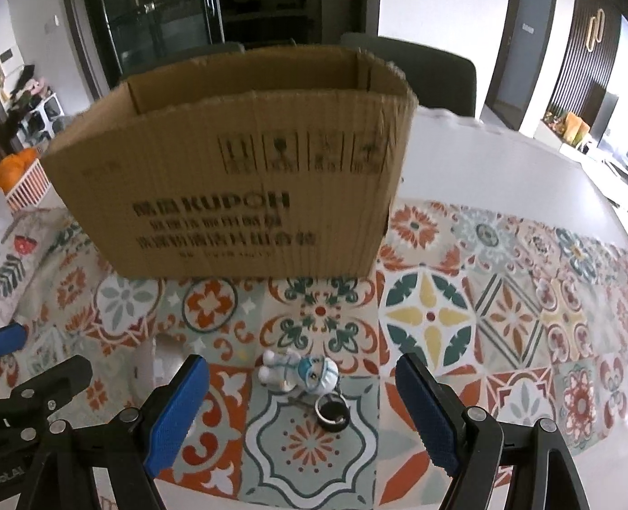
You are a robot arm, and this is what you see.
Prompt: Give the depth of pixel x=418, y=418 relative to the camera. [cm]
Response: Somewhere near 7.5 centimeters.

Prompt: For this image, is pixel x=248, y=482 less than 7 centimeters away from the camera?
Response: No

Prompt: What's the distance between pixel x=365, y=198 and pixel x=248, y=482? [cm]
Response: That's roughly 19.8 centimeters.

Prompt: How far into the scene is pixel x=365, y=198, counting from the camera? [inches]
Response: It's roughly 6.1 inches from the lens.

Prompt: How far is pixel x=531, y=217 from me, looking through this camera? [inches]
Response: Estimated at 11.7 inches.

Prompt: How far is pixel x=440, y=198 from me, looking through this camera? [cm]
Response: Maybe 30.2 centimeters.

